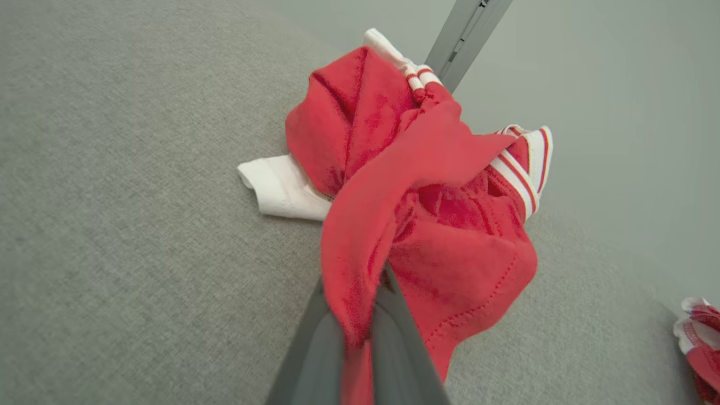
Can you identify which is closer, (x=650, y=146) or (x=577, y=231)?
(x=577, y=231)

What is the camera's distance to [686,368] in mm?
234

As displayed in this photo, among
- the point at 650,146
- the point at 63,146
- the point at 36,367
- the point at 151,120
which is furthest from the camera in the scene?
the point at 650,146

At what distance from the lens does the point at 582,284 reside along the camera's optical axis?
24.8 centimetres

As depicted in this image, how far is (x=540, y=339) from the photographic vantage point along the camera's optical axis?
0.633ft

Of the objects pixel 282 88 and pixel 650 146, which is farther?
pixel 650 146

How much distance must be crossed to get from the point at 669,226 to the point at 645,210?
50 millimetres

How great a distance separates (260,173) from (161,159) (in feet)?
0.180

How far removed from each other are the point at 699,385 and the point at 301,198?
305mm

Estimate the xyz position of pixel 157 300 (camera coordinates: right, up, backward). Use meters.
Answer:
(-0.084, -0.041, -0.130)

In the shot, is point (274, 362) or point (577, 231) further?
point (577, 231)

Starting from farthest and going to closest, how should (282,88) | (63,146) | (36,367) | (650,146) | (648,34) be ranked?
(650,146) > (648,34) > (282,88) > (63,146) > (36,367)

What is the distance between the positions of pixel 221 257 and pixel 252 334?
40 mm

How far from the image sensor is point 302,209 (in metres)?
0.175

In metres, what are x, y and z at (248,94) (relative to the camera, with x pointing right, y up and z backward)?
(-0.082, 0.080, -0.241)

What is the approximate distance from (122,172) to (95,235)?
1.50 inches

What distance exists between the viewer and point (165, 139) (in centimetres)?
18.4

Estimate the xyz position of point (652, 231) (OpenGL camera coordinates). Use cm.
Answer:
(52.7, -5.1, -59.4)

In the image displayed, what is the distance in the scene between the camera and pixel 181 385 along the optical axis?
0.380 ft

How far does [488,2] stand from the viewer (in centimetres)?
54.6

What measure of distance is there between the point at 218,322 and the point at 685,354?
32.1 cm

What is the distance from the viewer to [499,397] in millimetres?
159

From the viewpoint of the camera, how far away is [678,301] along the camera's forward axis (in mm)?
301
